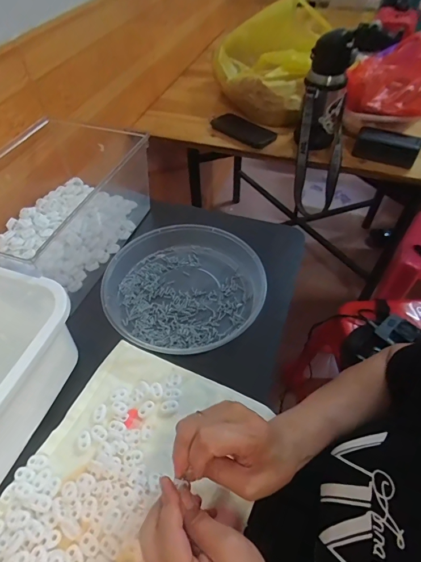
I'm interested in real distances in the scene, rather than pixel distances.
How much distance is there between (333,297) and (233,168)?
79.9cm

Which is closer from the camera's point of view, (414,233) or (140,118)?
(140,118)

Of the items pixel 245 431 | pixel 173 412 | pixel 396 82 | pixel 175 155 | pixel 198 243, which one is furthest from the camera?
pixel 175 155

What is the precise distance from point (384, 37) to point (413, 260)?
2.580 feet

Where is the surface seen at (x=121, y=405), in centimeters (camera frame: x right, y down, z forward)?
(-10.8, 15.1, 42.4)

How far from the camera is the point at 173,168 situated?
1221mm

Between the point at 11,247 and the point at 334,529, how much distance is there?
57.3cm

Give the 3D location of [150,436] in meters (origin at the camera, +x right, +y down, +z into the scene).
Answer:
(-0.069, 0.180, 0.404)

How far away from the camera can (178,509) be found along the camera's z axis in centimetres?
27.6

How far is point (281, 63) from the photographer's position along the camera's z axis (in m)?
0.933

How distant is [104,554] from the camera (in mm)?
335

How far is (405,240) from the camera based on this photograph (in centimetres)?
141.7

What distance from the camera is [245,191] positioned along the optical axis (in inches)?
72.77

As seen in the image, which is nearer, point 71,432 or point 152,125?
point 71,432

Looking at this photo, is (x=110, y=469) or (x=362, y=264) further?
(x=362, y=264)

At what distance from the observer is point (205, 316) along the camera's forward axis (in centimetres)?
51.0

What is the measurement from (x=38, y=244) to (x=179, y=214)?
818 mm

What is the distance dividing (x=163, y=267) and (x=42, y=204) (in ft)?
0.826

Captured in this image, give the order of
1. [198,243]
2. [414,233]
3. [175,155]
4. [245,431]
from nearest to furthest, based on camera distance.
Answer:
[245,431] < [198,243] < [175,155] < [414,233]

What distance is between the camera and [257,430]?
0.283 m

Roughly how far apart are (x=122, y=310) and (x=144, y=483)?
0.762ft

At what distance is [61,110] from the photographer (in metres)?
0.698

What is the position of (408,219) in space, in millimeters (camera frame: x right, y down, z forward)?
(797, -245, 1402)
